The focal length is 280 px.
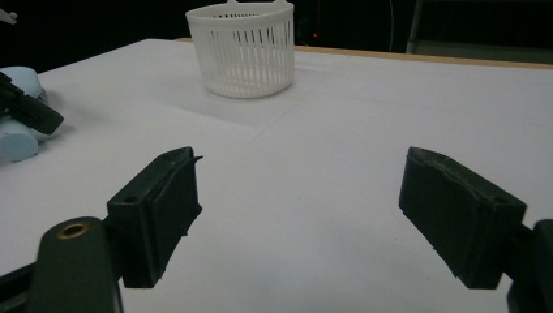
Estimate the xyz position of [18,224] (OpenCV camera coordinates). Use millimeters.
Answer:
(-187, 50, 205)

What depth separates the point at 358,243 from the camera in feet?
0.55

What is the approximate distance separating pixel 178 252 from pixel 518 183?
23.5 centimetres

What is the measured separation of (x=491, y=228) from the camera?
2.58 inches

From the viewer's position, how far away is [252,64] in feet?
1.05

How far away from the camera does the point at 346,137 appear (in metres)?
0.26

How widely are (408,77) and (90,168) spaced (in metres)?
0.38

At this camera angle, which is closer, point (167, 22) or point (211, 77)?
point (211, 77)

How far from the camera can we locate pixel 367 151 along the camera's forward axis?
242mm

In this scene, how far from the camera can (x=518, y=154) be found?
222 millimetres

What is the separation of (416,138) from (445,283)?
0.14 meters

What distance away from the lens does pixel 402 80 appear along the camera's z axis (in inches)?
14.25

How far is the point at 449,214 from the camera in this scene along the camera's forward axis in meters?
0.08

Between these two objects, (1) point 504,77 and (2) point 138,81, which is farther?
(2) point 138,81

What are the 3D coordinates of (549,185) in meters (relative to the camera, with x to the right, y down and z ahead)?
(0.188, 0.020, 0.193)

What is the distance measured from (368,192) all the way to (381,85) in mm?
199

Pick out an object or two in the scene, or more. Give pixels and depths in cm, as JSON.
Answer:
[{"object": "white slotted basket", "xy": [244, 48], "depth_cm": 30.6}]

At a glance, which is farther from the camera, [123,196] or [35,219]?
[35,219]
